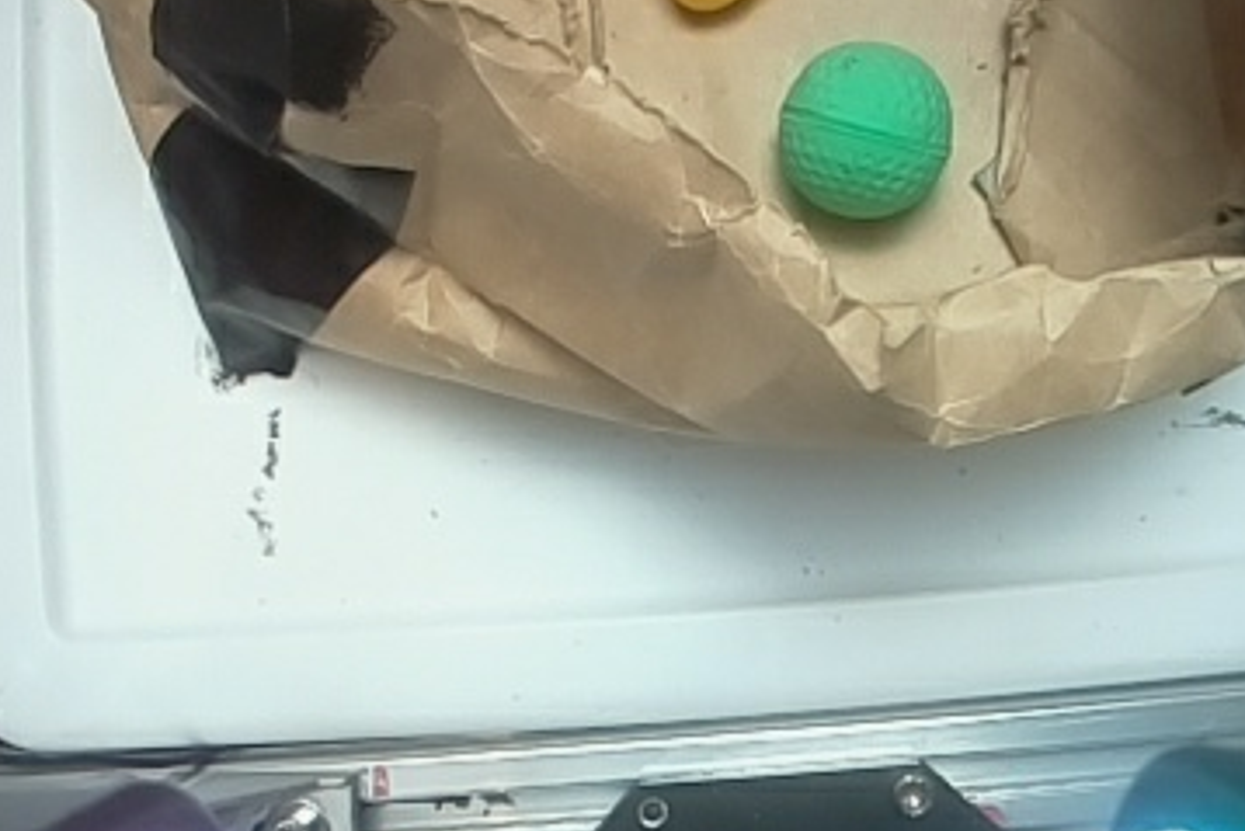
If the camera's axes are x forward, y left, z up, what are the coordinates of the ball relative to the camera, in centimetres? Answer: 26.2, -5.1, 7.4
